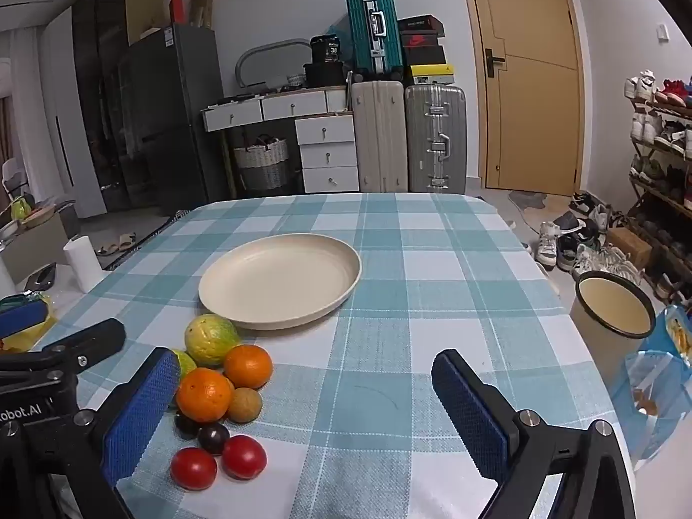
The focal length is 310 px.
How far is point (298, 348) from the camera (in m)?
0.29
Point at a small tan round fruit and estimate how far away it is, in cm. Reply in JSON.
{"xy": [245, 403], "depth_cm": 21.2}
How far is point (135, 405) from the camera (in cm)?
7.2
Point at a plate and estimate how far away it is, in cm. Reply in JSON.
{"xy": [290, 279], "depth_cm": 38.8}
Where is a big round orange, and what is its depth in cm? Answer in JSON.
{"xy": [248, 365], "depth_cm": 23.8}
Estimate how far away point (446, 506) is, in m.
0.14
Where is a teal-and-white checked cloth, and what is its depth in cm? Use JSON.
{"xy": [371, 480], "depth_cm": 16.5}
